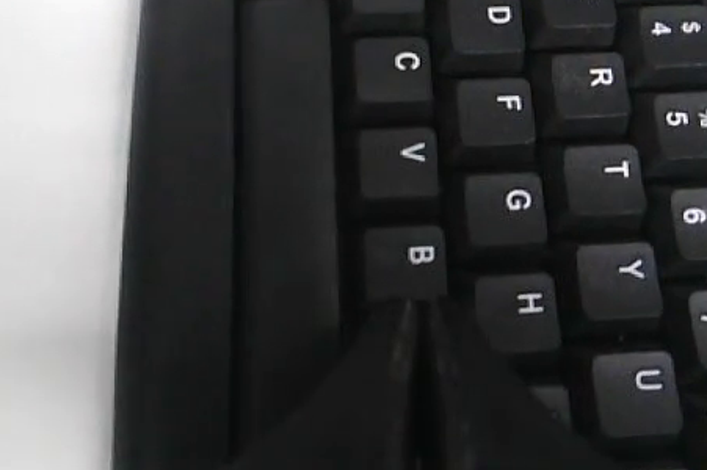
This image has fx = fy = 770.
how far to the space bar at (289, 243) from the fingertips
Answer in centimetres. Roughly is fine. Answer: About 4 centimetres
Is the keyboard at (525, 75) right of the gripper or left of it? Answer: Right
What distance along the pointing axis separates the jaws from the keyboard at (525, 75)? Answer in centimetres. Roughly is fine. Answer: About 5 centimetres
